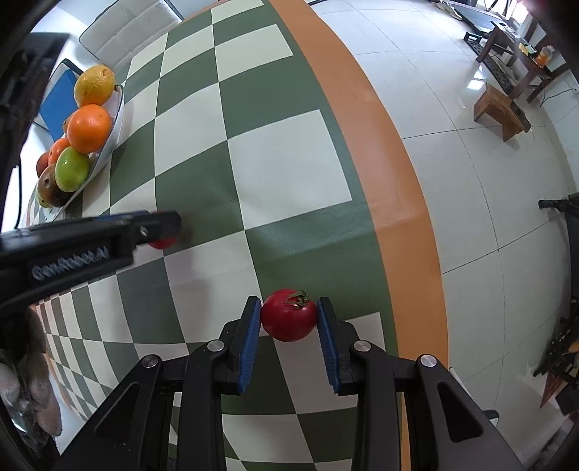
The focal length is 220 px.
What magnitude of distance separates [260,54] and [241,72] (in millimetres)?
29

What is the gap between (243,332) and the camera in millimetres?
82

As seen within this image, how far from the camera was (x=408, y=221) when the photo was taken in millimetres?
130

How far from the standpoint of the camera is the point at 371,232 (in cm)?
13.5

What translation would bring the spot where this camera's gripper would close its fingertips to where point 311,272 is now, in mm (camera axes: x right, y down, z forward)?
(13, -19, 13)

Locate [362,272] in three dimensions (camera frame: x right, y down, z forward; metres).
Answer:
(0.047, 0.017, 0.136)

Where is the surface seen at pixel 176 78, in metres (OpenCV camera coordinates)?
(-0.128, -0.190, 0.176)

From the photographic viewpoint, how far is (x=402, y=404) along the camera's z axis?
0.121 metres

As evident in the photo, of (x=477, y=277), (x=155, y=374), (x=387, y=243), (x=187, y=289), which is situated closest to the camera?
(x=155, y=374)

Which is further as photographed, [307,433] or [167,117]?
[167,117]

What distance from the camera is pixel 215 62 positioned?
16.6 centimetres

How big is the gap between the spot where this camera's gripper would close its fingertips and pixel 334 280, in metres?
0.033

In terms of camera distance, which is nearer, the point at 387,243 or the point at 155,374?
the point at 155,374

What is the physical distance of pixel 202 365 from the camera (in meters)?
0.062

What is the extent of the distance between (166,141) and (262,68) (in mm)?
112

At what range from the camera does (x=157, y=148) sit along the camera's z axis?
17.3cm

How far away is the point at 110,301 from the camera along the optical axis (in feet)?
0.603

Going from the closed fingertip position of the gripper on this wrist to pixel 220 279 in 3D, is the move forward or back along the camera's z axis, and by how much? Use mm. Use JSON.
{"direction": "forward", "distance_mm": 26}

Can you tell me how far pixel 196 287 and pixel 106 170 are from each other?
0.647ft

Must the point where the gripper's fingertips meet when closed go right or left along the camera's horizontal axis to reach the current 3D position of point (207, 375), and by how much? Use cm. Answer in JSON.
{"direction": "left", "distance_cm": 2.6}

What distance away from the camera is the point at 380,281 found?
0.134 meters

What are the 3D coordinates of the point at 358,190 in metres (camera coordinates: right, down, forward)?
(0.045, -0.035, 0.137)

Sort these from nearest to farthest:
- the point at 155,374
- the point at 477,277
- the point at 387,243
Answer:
1. the point at 155,374
2. the point at 387,243
3. the point at 477,277

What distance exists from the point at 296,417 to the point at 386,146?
21.6 centimetres

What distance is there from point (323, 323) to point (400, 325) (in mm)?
73

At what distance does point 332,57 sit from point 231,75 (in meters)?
0.095
